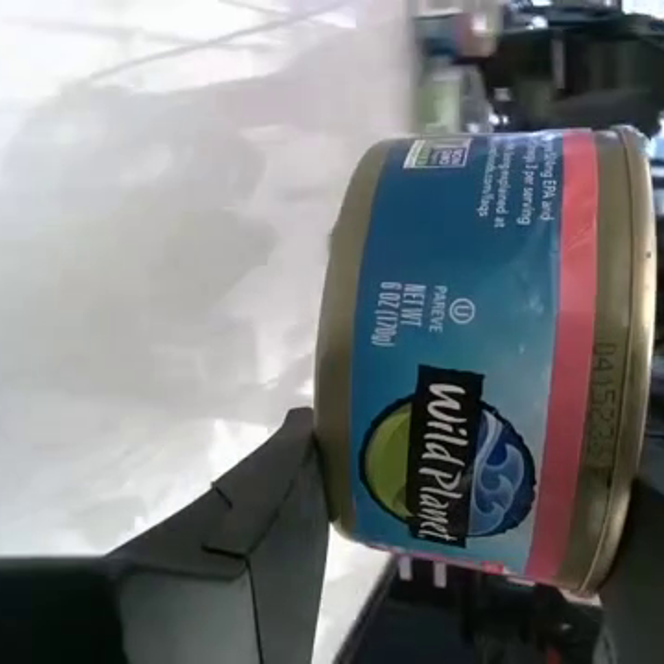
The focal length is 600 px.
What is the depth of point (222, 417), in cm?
24.7
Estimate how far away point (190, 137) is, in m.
0.218
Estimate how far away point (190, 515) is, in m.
0.067
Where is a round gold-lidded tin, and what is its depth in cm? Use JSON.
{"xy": [462, 320], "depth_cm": 7.8}
